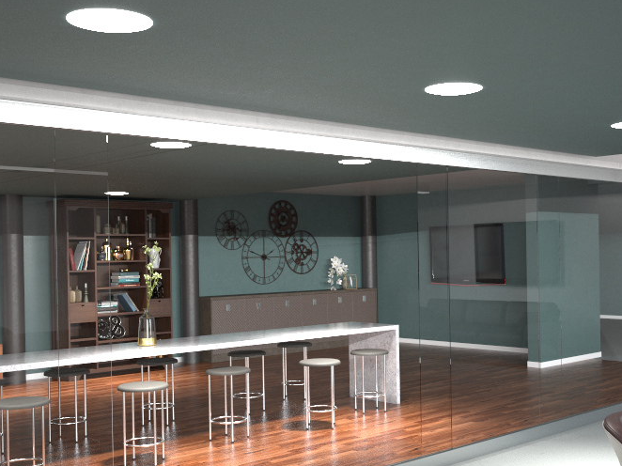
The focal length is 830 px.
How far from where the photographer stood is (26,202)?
3.47 meters

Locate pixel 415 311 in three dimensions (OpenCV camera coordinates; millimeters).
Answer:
(1547, 1158, 12200)

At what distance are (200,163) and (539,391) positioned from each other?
301cm

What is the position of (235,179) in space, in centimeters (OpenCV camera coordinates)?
(-69, -49, 773)

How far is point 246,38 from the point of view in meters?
2.74

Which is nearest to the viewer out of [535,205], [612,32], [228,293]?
[612,32]

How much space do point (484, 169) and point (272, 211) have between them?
6496 mm

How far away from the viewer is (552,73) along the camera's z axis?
327 cm

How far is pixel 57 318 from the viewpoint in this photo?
3.54 metres

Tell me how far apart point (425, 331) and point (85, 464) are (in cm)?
224

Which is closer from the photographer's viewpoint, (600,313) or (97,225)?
(97,225)

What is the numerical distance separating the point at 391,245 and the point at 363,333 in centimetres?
508

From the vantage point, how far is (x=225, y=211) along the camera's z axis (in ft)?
36.8

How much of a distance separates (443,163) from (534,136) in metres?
0.58

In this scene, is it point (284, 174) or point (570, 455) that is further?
point (284, 174)

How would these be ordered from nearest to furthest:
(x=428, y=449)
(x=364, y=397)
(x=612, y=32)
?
(x=612, y=32), (x=428, y=449), (x=364, y=397)

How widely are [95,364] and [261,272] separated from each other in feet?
26.0

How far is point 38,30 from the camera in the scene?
2.64 meters

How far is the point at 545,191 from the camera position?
5.93 m

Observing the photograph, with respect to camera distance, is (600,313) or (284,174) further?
(284,174)

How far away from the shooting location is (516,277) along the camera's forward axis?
567 centimetres

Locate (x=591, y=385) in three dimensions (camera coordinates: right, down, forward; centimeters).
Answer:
(216, 118, 628)

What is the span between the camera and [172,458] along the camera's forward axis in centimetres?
555
